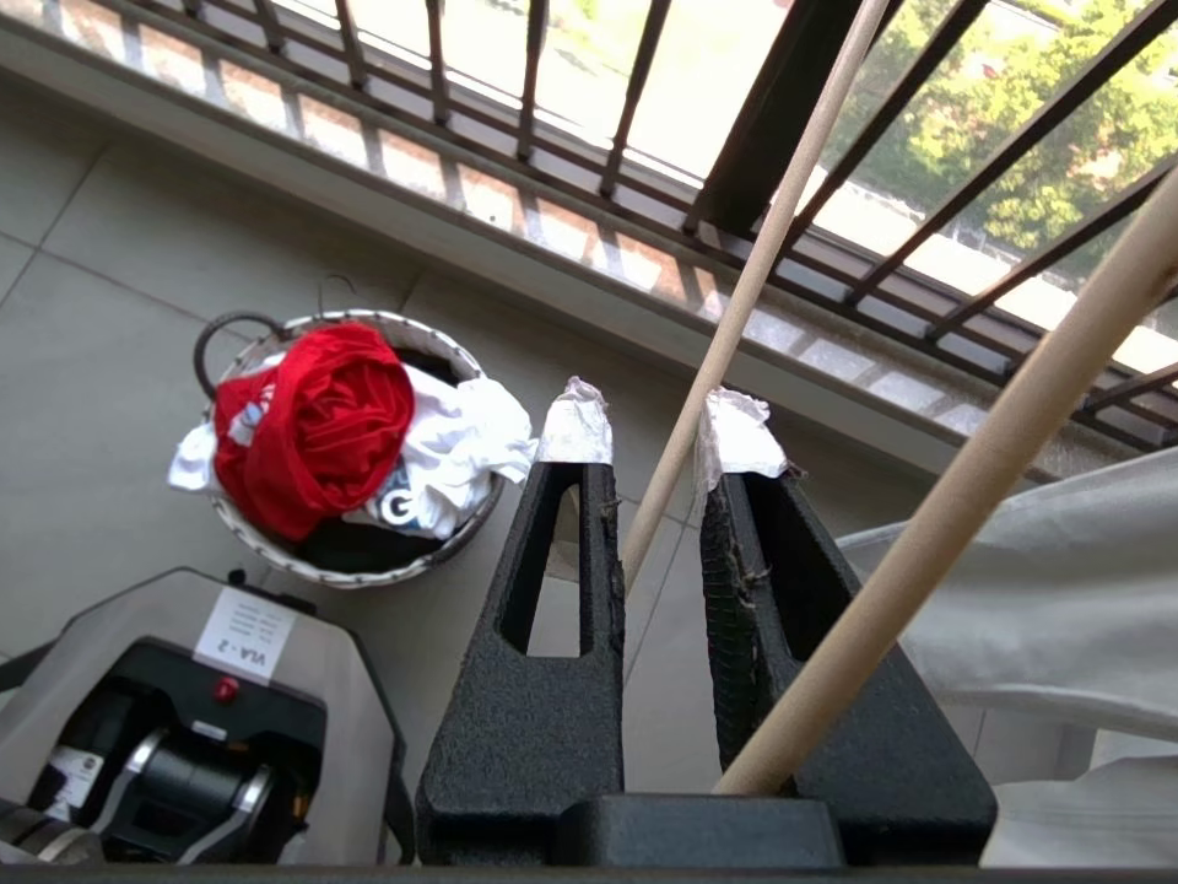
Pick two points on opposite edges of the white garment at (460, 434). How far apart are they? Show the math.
Real size ≈ 20.6 cm
Edges: (419, 535), (483, 379)
Apparent size = √((483 - 419)² + (535 - 379)²) = 169 px
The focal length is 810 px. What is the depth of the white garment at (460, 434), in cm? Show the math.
Depth = focal length · real size / apparent size = 810 · 20.6 / 169 = 98.7 cm
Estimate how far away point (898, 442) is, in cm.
121.2
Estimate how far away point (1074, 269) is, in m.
0.931
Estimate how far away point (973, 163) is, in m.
0.847
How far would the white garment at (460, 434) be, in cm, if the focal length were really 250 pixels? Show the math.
Depth = focal length · real size / apparent size = 250 · 20.6 / 169 = 30.5 cm
